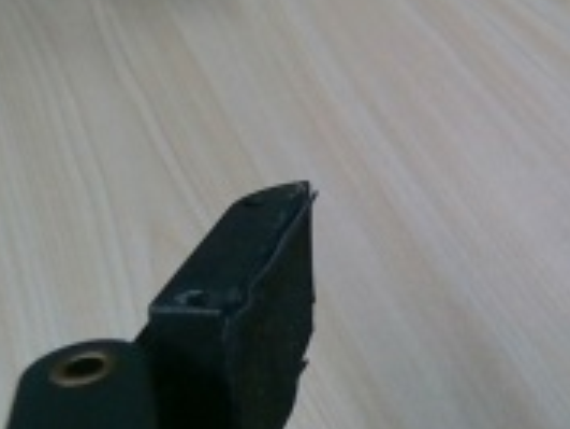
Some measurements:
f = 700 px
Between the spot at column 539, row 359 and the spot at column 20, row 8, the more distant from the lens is the spot at column 20, row 8.
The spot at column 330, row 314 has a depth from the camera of 20.1 cm.
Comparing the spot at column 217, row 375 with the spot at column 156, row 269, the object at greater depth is the spot at column 156, row 269.
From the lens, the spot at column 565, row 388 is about 17.1 cm away.
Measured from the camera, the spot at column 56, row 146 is 26.6 cm away.
